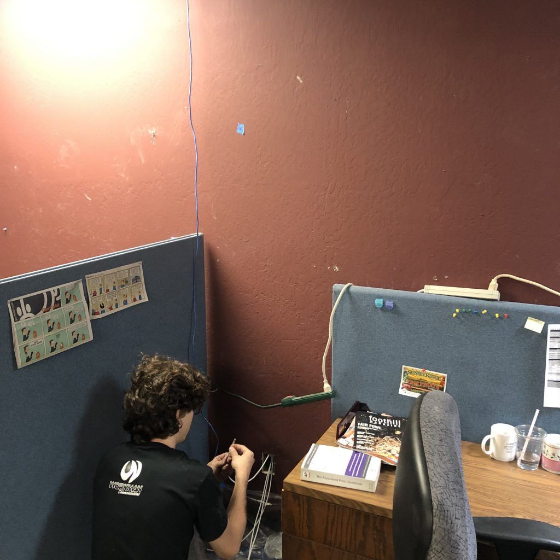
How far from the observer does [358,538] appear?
1276 mm

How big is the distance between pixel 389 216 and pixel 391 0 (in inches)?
25.4

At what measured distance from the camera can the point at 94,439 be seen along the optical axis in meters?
1.44

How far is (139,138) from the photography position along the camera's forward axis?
196 cm

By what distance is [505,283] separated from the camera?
1504mm

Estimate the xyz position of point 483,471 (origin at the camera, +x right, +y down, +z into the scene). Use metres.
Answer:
(0.55, 0.52, 1.35)

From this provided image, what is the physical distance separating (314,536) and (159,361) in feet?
2.11

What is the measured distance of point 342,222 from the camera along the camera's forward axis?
1.69 metres

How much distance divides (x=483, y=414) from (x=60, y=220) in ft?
6.08

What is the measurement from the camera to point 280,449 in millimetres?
2000

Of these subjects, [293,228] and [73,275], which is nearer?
[73,275]

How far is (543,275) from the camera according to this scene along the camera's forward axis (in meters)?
1.45

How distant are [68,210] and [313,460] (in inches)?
60.0

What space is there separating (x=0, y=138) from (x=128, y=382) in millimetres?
1422

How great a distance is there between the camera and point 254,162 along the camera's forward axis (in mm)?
1781

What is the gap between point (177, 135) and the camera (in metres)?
1.89

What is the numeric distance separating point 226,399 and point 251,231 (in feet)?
2.35

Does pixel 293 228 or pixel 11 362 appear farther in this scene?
pixel 293 228

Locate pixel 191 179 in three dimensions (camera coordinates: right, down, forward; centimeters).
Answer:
(-34, -38, 190)

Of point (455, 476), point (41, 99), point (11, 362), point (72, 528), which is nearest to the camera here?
point (455, 476)

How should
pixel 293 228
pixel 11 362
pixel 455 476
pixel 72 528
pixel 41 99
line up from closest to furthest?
pixel 455 476
pixel 11 362
pixel 72 528
pixel 293 228
pixel 41 99

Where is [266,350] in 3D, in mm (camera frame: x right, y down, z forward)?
(-54, 273, 1921)

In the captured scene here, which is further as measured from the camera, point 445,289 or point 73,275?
point 445,289
